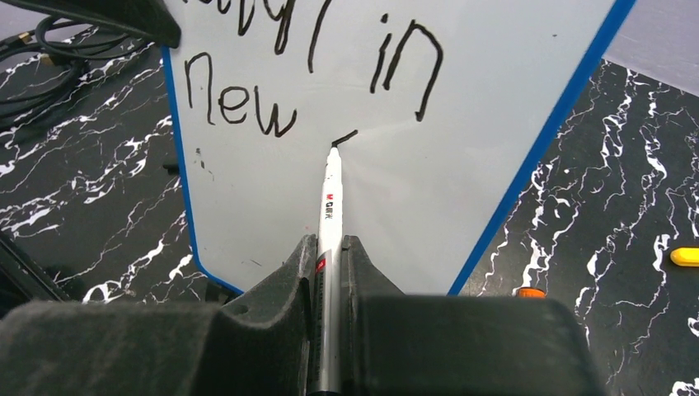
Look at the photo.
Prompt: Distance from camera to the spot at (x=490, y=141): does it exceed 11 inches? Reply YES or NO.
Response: NO

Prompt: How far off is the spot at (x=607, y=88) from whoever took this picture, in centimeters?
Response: Approximately 51.8 centimeters

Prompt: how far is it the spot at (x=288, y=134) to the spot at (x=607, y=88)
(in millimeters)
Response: Approximately 533 millimeters

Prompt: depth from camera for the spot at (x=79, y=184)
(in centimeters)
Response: Approximately 40.2 centimeters

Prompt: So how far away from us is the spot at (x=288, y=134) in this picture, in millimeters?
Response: Approximately 205 millimeters

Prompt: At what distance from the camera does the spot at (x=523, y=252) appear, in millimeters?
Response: Approximately 376 millimeters

